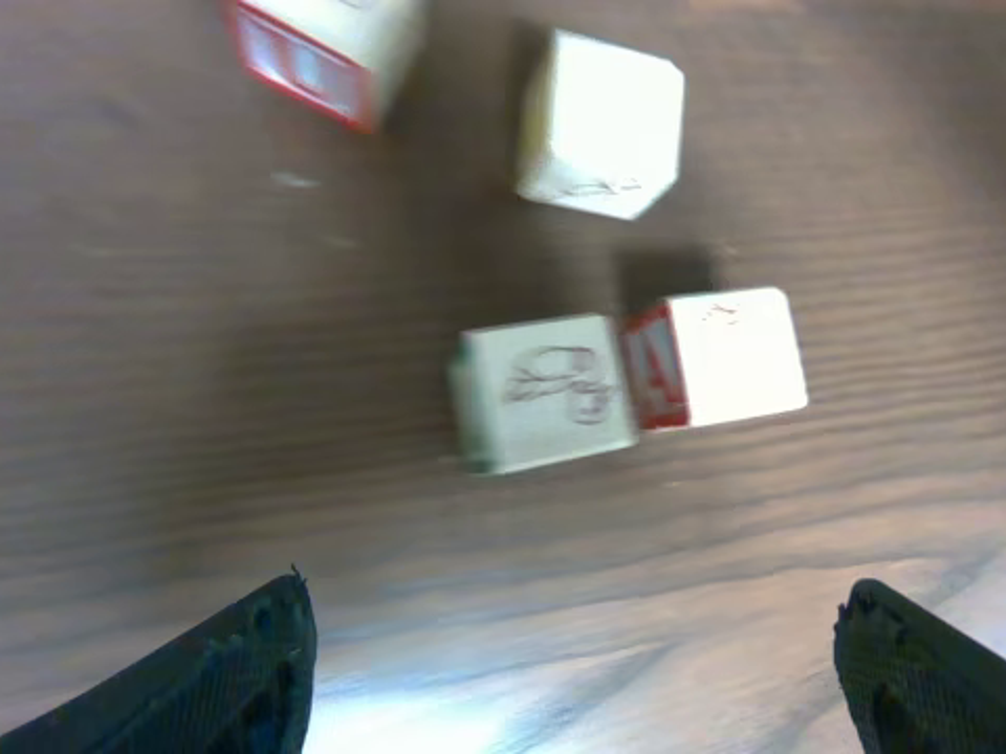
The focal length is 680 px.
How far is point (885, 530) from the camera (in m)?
0.198
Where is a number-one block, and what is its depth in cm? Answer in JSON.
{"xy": [709, 346], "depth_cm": 15.5}
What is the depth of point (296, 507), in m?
0.151
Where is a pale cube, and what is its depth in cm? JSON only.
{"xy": [602, 118], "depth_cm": 15.4}
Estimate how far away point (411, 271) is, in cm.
16.6
